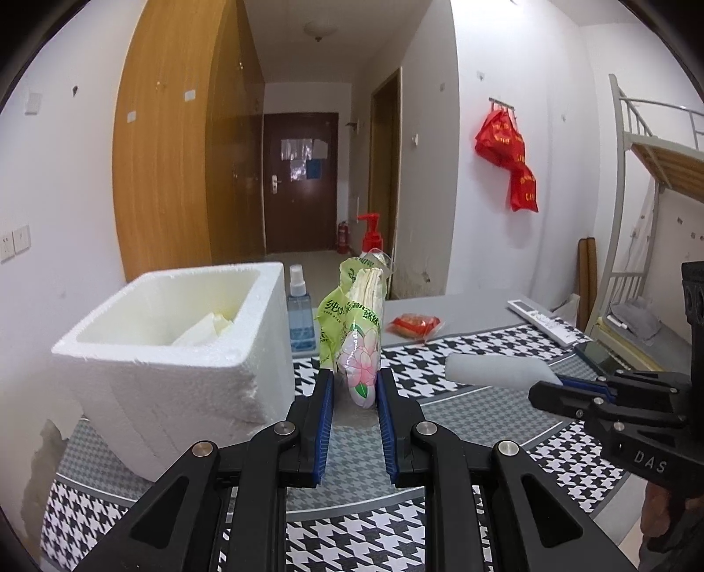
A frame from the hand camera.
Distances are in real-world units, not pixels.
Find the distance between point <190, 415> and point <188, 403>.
0.9 cm
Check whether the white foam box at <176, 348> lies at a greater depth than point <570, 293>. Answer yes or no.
no
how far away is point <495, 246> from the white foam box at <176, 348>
165.7 cm
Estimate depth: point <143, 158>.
90.4 cm
